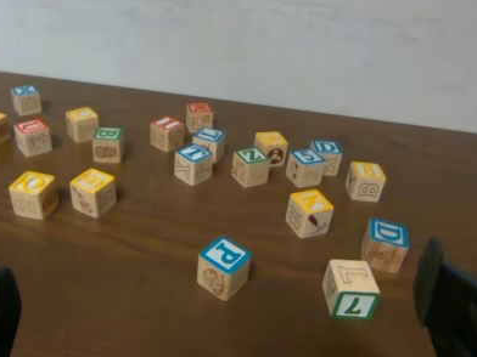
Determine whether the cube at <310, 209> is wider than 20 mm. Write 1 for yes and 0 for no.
1
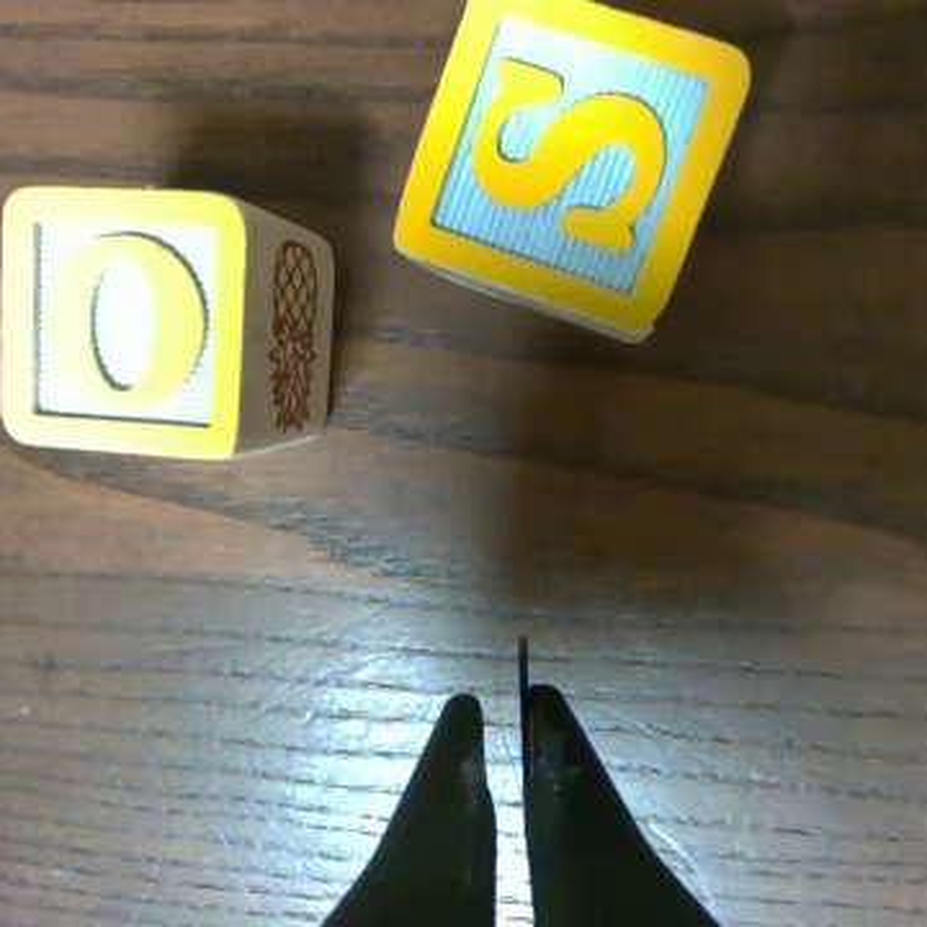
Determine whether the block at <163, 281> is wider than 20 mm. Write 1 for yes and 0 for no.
1
